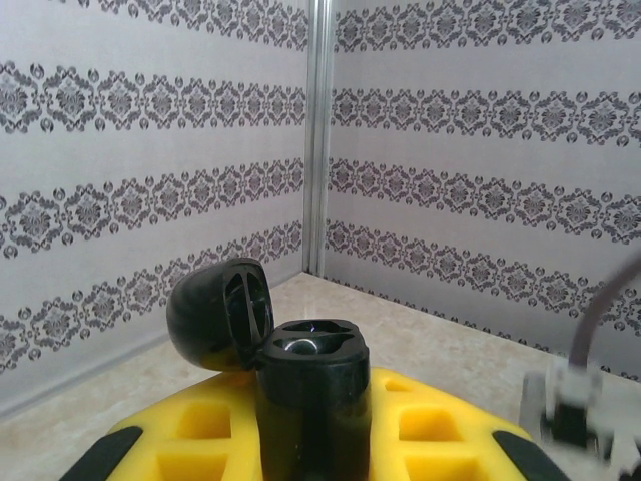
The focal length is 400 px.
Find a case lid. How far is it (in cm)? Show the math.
Pixel: (212, 303)
Endpoints: (211, 265), (229, 370)
Size in pixels = sqrt((229 - 211)^2 + (370 - 265)^2) = 107 px
True size ≈ 1.9 cm
Depth = focal length * true size / size in pixels = 400 * 1.9 / 107 = 7.1 cm
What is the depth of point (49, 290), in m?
0.475
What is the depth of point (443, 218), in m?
0.710
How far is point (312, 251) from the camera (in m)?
0.882
